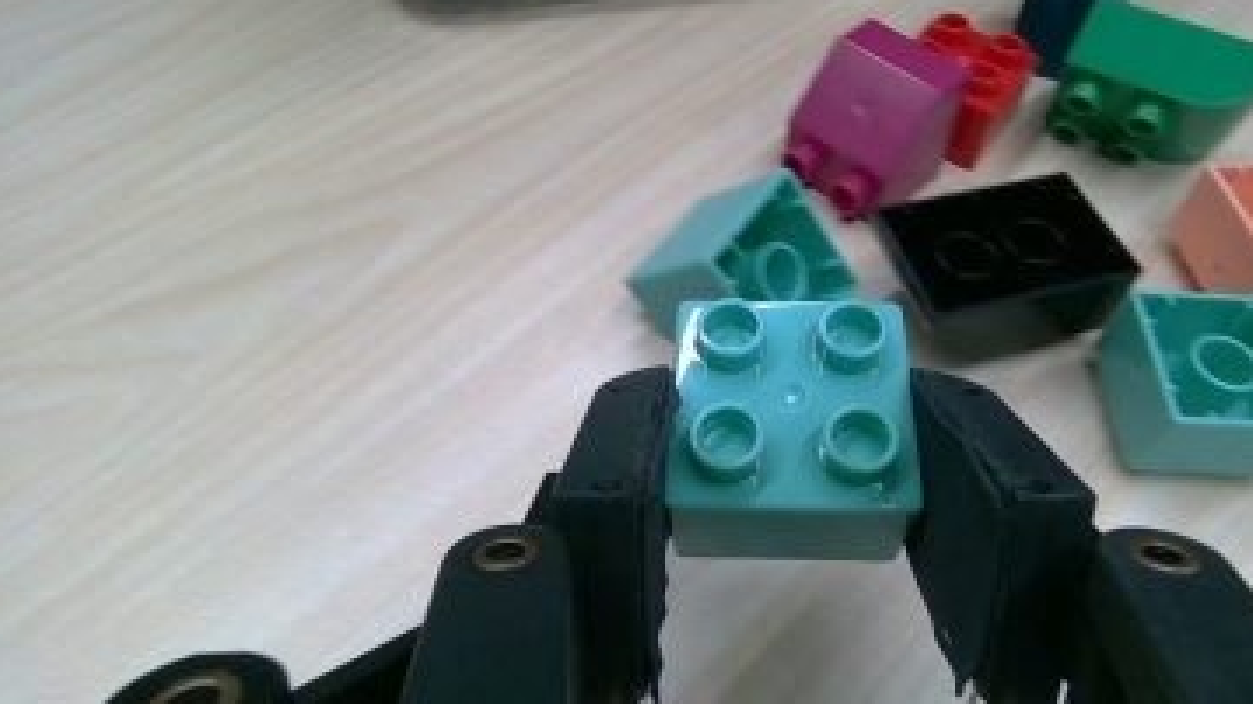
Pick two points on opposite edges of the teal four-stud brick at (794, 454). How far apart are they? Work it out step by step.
True size ≈ 3.9 cm
Edges: (794, 302), (794, 558)
Size in pixels = 558 - 302 = 256 px
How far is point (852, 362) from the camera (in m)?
0.103
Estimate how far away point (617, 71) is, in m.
0.228
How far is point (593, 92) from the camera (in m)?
0.222
